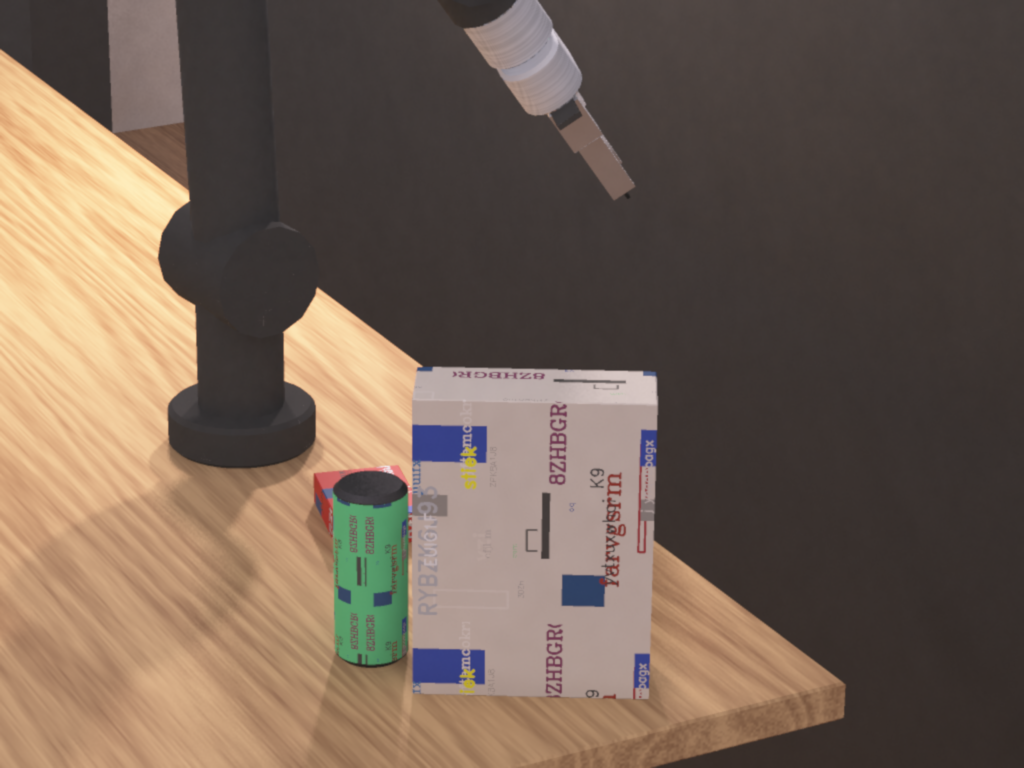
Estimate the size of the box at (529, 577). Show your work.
True size: about 23.2 cm
Endpoints: (527, 696), (535, 369)
Size in pixels = sqrt((535 - 527)^2 + (696 - 369)^2) = 327 px
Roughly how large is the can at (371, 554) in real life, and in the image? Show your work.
True size: about 14.1 cm
Endpoints: (371, 470), (371, 667)
Size in pixels = 667 - 470 = 197 px
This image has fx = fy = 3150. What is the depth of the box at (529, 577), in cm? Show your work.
Distance = focal length * true size / size in pixels = 3150 * 23.2 / 327 = 223.5 cm
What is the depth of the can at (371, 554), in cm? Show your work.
Distance = focal length * true size / size in pixels = 3150 * 14.1 / 197 = 225.5 cm
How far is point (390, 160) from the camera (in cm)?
359.9
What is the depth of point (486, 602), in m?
2.18
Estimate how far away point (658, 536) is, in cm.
317.8
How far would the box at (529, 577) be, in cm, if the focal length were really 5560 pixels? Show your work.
Distance = focal length * true size / size in pixels = 5560 * 23.2 / 327 = 394.5 cm
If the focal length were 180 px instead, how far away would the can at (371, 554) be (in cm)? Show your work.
Distance = focal length * true size / size in pixels = 180 * 14.1 / 197 = 12.9 cm
